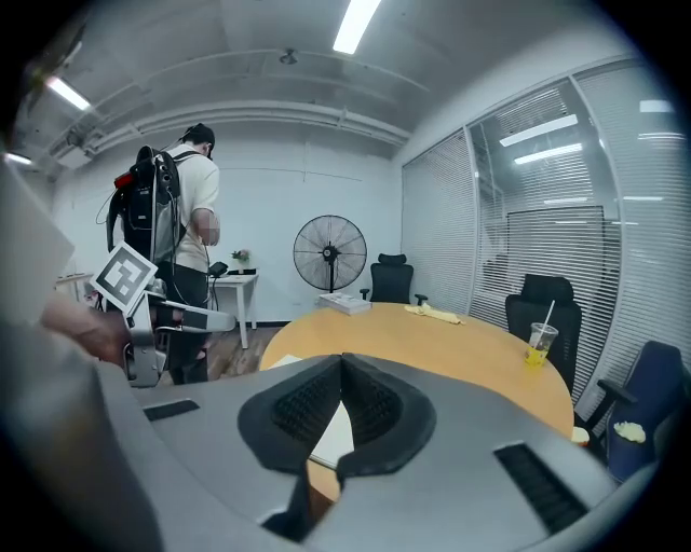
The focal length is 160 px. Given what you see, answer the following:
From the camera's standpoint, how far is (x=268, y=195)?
6.136ft

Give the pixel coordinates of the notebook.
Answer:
(333, 431)

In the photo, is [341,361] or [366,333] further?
[366,333]

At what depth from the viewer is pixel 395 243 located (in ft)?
7.381

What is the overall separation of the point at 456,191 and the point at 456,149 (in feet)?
1.503

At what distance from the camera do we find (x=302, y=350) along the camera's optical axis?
1.457ft

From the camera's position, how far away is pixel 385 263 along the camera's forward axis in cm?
195.9

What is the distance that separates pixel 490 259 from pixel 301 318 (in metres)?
1.431

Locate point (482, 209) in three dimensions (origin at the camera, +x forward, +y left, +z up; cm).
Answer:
(107.7, -116.3, 52.6)

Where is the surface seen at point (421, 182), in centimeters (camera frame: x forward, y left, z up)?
(173.2, -94.8, 109.4)

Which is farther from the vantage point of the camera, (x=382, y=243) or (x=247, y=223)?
(x=382, y=243)

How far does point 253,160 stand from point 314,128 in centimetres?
101.3

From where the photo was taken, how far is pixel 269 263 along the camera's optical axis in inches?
77.57

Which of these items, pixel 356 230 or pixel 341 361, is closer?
pixel 341 361

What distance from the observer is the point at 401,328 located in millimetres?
635

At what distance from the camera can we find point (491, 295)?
101.8 centimetres

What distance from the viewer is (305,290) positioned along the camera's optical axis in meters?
2.132

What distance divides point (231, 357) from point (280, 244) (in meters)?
1.412
